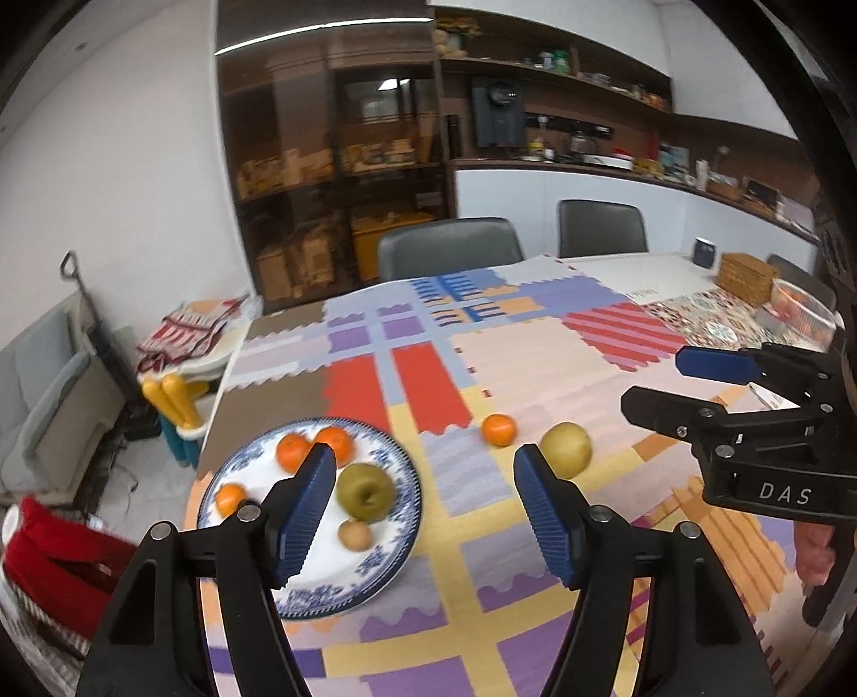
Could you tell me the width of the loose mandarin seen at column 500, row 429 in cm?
3.7
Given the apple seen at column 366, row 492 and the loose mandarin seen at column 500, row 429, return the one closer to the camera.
apple
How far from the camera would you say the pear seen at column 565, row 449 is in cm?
24.8
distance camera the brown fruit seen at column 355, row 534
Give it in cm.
22.2
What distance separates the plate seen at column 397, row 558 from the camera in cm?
21.1
